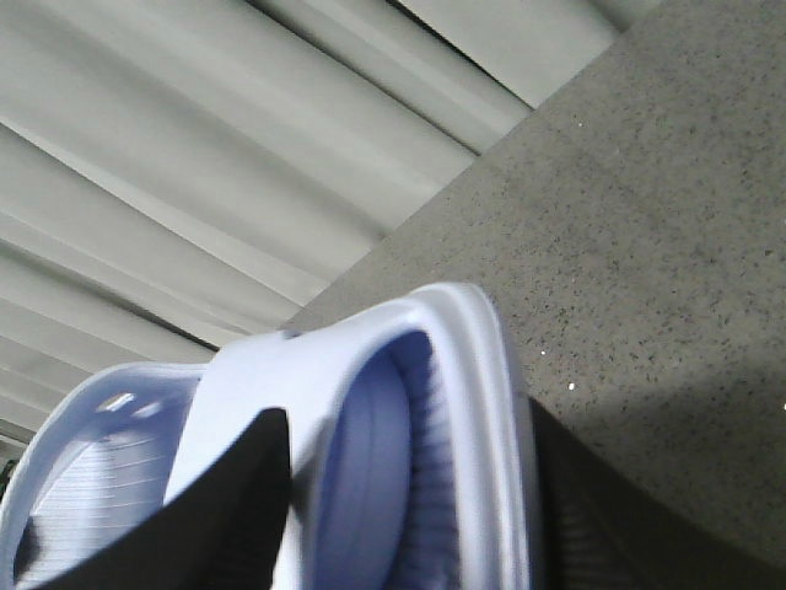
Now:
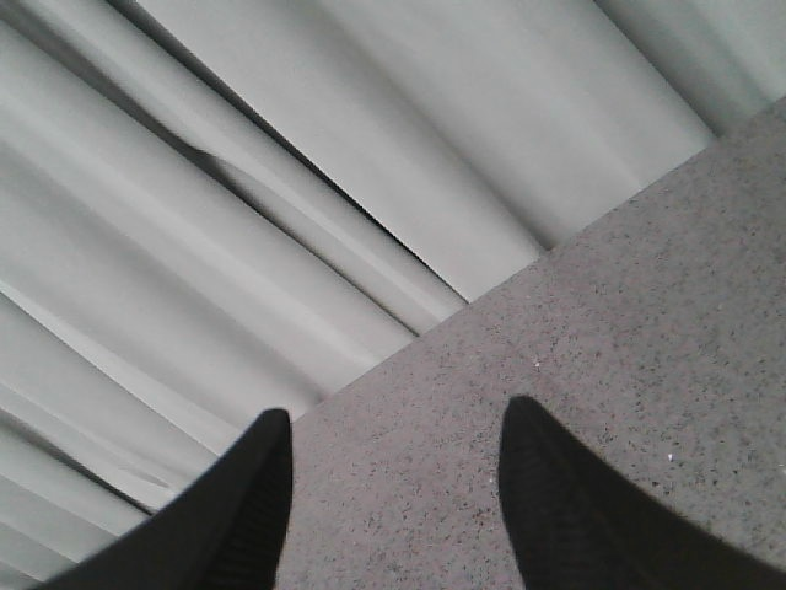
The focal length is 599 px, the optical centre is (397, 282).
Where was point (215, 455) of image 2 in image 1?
[290, 301]
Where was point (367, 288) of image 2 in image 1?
[421, 107]
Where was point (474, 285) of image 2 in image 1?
[539, 88]
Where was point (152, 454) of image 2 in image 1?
[231, 304]
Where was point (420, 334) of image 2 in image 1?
[482, 153]
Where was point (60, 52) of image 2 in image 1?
out of view
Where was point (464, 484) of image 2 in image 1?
[544, 289]
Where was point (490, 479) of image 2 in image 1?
[572, 279]
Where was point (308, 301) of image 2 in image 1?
[359, 130]
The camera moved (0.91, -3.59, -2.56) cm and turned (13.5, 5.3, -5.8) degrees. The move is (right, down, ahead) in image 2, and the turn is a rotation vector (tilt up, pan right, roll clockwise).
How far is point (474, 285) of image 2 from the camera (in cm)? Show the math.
In image 1: (539, 88)
Lens distortion: small
Without the rotation = (539, 88) rotated by (-13.5, -5.3, 5.8) degrees = (487, 249)
Parallax in y = 249 - 285 = -36 px
Pixels from centre = 249 - 282 = -33 px
Depth = (focal length · move down - pixels from centre · move ahead) / parallax = (599 · (-3.59) - (-33) · (-2.56)) / (-36) = (-2150.41 - 84.48) / (-36) = -2234.89 / (-36) = 62.1 cm
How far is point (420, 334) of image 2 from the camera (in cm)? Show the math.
In image 1: (482, 153)
Lens distortion: small
Without the rotation = (482, 153) rotated by (-13.5, -5.3, 5.8) degrees = (430, 303)
Parallax in y = 303 - 334 = -31 px
Pixels from centre = 303 - 282 = 21 px
Depth = (focal length · move down - pixels from centre · move ahead) / parallax = (599 · (-3.59) - 21 · (-2.56)) / (-31) = (-2150.41 - (-53.76)) / (-31) = -2096.65 / (-31) = 67.6 cm
